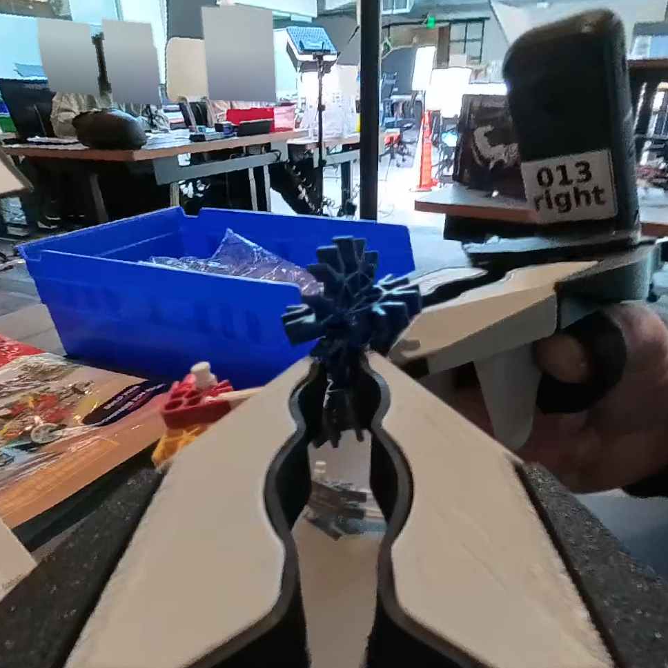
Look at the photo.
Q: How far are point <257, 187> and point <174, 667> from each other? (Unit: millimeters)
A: about 3455 mm
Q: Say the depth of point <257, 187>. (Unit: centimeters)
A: about 338.3 cm
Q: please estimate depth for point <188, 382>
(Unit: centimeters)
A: about 14.9 cm
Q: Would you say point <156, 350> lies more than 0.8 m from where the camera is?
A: no
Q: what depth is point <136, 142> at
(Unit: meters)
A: about 2.206 m
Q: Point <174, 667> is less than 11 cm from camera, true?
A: yes
